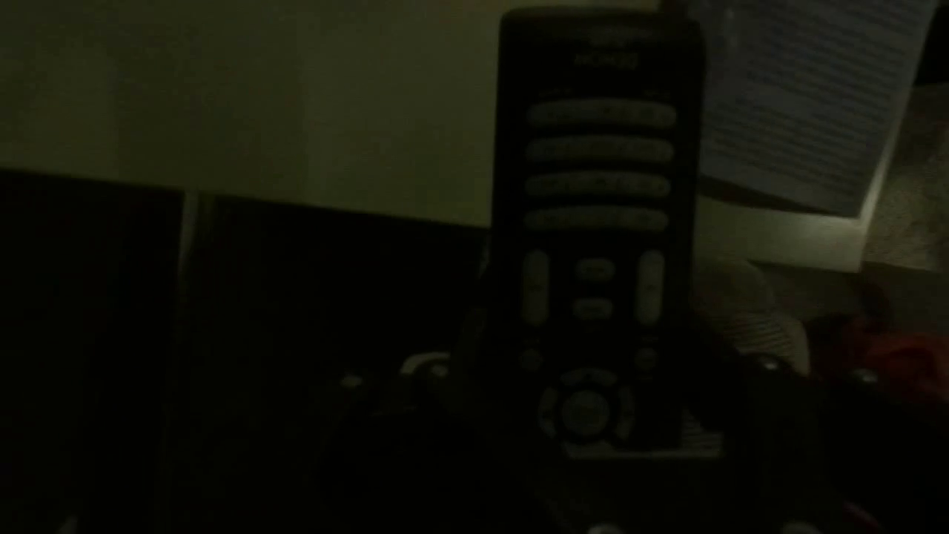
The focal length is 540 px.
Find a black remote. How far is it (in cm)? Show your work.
Pixel: (601, 67)
Edge pixels: (492, 223), (692, 234)
Size in the image = √((692 - 492)² + (234 - 223)²) = 200 px
Actual size ≈ 4.9 cm
Depth = focal length · actual size / size in the image = 540 · 4.9 / 200 = 13.2 cm
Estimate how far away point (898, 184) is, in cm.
73.7
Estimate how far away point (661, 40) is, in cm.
12.4
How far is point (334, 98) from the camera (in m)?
0.205
